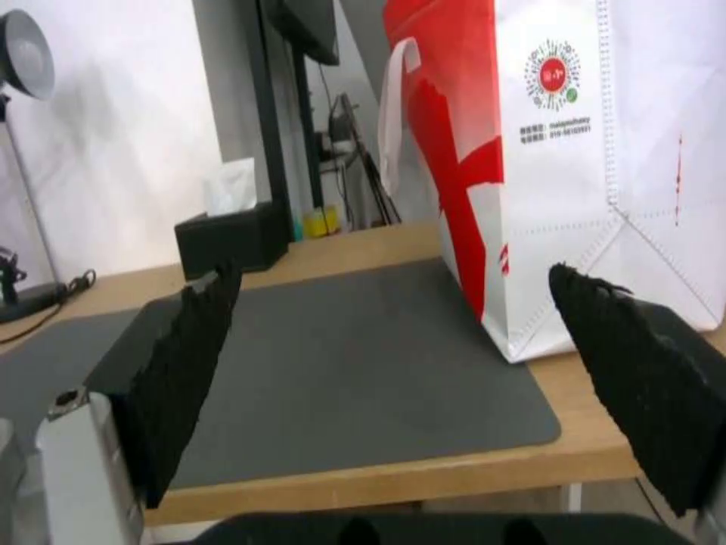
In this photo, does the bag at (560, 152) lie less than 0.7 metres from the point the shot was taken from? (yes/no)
Yes
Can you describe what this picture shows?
A gripper with two dark fingers faces a wooden table with a grey mat, a black box of tissues, a lamp and a large red and white bag.
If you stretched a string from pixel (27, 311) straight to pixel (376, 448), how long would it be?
0.879 metres
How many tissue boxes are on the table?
One tissue box
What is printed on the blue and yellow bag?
The bag is red and white; it has a round code and some text.
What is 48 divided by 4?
12
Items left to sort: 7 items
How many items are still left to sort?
There are 7 items left to sort.
